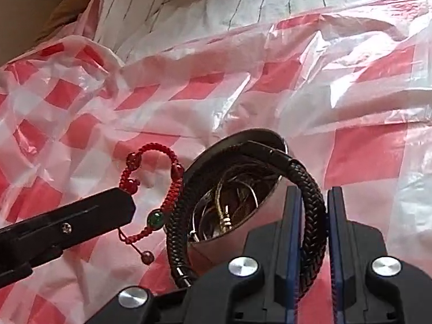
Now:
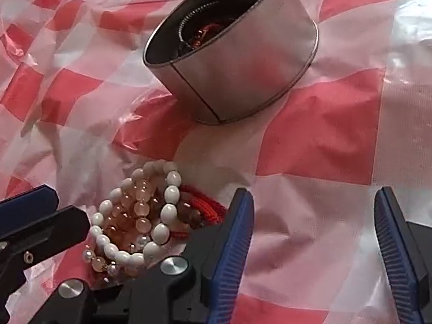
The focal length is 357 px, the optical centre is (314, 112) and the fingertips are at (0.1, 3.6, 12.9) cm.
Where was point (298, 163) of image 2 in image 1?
out of view
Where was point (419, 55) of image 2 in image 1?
[414, 248]
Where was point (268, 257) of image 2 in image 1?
out of view
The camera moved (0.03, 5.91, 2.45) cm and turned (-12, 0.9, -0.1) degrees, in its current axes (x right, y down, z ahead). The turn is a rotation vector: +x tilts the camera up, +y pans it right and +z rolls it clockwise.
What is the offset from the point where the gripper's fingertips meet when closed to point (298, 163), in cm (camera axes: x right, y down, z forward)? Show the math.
Match in image 1: out of view, so can't triangulate
Depth ≈ 15.4 cm
Right of the camera = (x − centre x) × depth ÷ focal length = (298 − 314) × 15.4 ÷ 357 = -0.7 cm
Down from the camera = (y − centre y) × depth ÷ focal length = (163 − 112) × 15.4 ÷ 357 = 2.2 cm
From the fingertips = (right, down, depth) − fingertips = (-0.7, 2.2, 15.4) − (0.1, 3.6, 12.9) = (-0.8, -1.4, 2.5) cm
Between the fingers? no
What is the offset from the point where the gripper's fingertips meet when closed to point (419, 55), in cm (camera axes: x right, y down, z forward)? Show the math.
Match in image 1: (414, 248)
Lens distortion: too large to triangulate
Depth ≈ 16.0 cm
Right of the camera ≈ 4.9 cm
Down from the camera ≈ -2.7 cm
From the fingertips = (right, down, depth) − fingertips = (4.9, -2.7, 16.0) − (0.1, 3.6, 12.9) = (4.8, -6.3, 3.1) cm
Between the fingers? no
